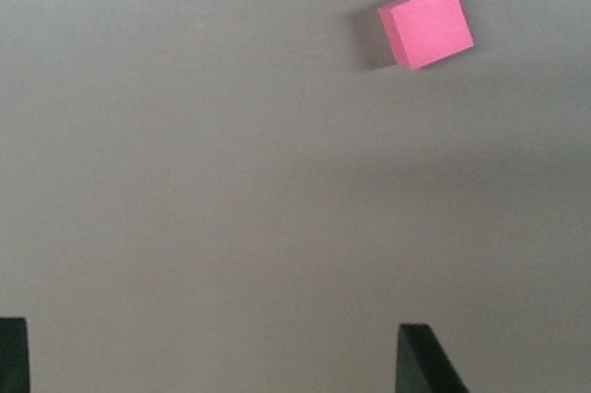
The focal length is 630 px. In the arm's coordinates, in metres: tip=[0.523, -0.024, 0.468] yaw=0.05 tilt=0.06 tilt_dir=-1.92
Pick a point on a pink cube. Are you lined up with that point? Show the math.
Pink cube: pixel (426, 25)
Where the gripper would land: (254, 115)
Error right in the picture: about 0.156 m
Error up in the picture: about 0.088 m
Picture right, in the arm's axes = (cos(yaw), sin(yaw)) = (cos(0.05), sin(0.05)) = (0.999, 0.050)
Picture up, in the arm's axes = (-sin(yaw), cos(yaw)) = (-0.050, 0.999)
Move = error right * picture right + error up * picture up = 0.156 * (0.999, 0.050) + 0.088 * (-0.050, 0.999) = (0.151, 0.096) m
Target = tip + move = (0.523, -0.024) + (0.151, 0.096) = (0.674, 0.072) m
Length of the move = sqrt(0.151^2 + 0.096^2) = 0.179 m
Lined up (within 0.02 m)? 0.179 >= 0.02, so no
